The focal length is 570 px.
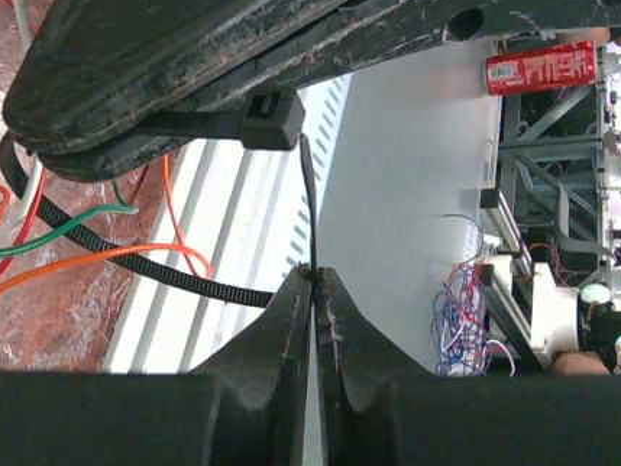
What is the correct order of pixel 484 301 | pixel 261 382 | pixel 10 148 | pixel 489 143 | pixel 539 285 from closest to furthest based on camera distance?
pixel 261 382
pixel 10 148
pixel 484 301
pixel 489 143
pixel 539 285

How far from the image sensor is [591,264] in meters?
2.452

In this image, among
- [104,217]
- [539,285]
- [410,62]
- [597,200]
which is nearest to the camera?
[104,217]

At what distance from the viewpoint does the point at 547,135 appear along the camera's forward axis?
2898 mm

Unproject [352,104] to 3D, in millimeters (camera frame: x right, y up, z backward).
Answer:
(32, 99, -432)

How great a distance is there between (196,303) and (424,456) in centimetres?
26.9

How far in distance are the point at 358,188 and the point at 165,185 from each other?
20.2cm

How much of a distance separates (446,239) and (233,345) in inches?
21.51

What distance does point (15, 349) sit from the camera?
0.683ft

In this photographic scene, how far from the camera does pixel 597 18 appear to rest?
11.4 cm

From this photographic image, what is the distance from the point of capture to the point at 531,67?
74.3 centimetres

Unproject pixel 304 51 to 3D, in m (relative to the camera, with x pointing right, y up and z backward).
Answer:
(-0.001, 0.030, -0.092)

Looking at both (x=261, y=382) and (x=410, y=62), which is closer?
(x=261, y=382)

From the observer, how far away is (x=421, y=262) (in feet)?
1.817

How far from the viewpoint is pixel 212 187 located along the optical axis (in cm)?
30.2

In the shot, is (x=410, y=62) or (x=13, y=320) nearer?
(x=13, y=320)

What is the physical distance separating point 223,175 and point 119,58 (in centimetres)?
23.2

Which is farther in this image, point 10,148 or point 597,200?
point 597,200

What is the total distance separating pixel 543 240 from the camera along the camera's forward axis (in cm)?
240.9

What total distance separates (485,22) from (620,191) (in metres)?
2.804

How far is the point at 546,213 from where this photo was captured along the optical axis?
101.56 inches

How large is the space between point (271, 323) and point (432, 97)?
1.731 feet

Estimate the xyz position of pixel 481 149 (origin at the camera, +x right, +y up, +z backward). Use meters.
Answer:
(0.227, 0.111, -0.746)
